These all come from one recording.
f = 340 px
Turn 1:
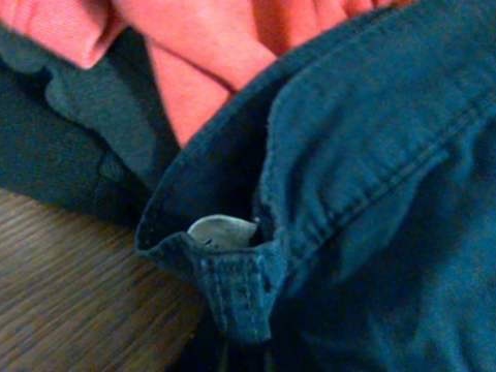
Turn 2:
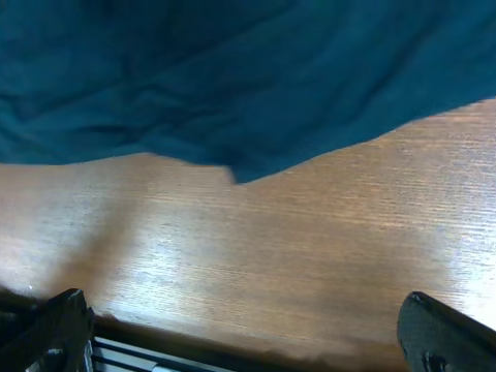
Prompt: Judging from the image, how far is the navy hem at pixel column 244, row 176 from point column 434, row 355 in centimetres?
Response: About 21.0cm

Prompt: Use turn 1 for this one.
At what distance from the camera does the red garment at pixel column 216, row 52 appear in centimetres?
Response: About 8.9cm

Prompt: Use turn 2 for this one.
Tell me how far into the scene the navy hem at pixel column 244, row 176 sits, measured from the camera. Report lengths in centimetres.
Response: About 27.9cm

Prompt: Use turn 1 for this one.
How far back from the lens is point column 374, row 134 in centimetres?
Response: About 9.3cm

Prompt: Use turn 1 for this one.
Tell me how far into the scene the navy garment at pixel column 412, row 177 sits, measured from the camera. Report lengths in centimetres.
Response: About 9.0cm

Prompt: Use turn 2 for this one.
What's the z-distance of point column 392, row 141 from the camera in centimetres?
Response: About 23.4cm

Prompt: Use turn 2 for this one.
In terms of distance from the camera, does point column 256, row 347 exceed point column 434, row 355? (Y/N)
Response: Y

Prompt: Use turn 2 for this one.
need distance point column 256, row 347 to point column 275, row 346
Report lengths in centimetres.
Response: About 2.1cm

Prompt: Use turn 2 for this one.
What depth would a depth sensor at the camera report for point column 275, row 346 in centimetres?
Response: About 31.0cm

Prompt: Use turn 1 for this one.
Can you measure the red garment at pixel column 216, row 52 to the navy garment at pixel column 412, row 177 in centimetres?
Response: About 6.2cm

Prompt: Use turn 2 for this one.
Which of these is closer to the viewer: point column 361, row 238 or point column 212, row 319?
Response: Point column 361, row 238

